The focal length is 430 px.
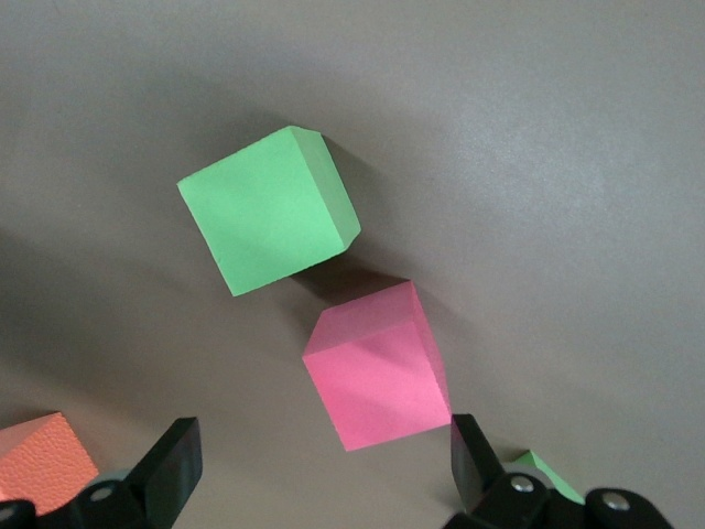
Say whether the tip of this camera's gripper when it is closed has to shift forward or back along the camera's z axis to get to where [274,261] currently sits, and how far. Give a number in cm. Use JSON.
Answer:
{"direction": "forward", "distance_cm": 2.9}

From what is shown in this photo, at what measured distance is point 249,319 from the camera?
0.272m

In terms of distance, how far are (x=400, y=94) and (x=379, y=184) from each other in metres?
0.048

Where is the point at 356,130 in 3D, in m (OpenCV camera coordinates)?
(0.001, -0.073, 0.231)

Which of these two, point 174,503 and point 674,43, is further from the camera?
point 674,43

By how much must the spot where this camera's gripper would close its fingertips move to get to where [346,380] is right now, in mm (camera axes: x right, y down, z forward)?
(7, -4, 42)

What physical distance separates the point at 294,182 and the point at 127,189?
0.440 ft

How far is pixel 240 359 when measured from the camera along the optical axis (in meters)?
0.282

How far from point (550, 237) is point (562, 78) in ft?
0.268

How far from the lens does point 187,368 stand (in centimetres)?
28.9

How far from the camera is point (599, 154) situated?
220 millimetres

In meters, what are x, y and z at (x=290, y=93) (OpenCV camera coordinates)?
(-0.035, -0.093, 0.229)

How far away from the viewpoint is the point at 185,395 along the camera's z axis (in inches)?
11.64

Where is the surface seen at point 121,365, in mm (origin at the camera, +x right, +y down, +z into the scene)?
(-162, 69, 294)

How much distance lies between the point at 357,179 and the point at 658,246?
16.8 centimetres

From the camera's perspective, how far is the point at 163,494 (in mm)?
119

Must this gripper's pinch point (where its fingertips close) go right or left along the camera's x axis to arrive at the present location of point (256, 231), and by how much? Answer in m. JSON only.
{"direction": "left", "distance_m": 0.033}

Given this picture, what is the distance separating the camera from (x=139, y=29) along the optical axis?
0.228 meters

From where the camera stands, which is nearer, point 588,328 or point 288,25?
point 288,25

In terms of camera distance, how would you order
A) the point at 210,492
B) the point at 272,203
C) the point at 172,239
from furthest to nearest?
the point at 210,492 → the point at 172,239 → the point at 272,203

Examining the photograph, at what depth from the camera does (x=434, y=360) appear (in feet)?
0.738

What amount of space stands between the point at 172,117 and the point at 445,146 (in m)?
0.153

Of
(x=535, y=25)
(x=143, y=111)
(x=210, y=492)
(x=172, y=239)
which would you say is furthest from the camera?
(x=210, y=492)

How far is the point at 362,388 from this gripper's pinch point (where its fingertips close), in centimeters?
4.5

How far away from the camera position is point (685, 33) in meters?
0.200

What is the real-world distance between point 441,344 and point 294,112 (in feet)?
0.525

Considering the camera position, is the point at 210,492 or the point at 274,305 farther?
the point at 210,492
